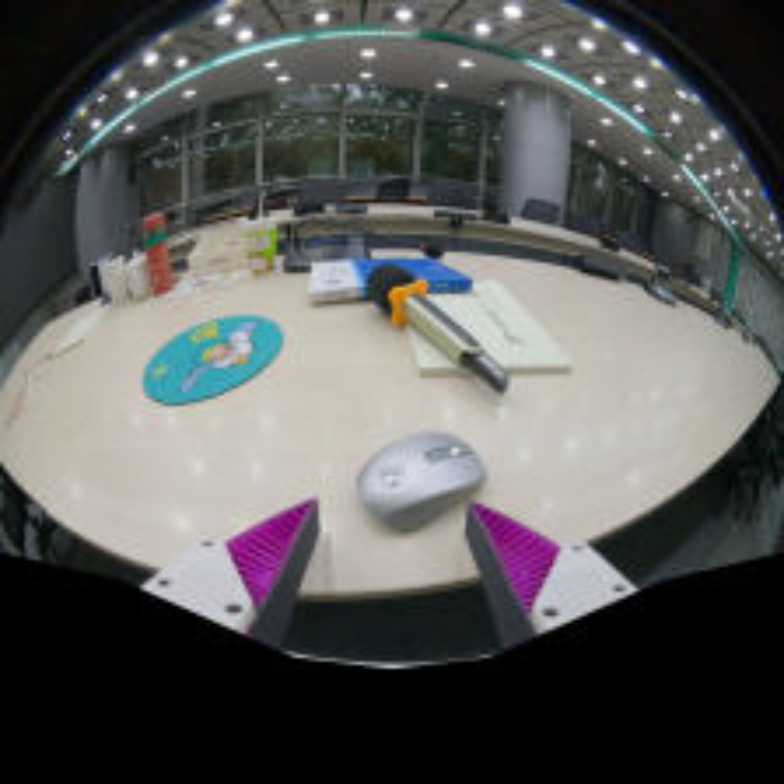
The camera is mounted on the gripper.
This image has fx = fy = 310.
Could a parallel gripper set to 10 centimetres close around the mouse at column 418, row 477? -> yep
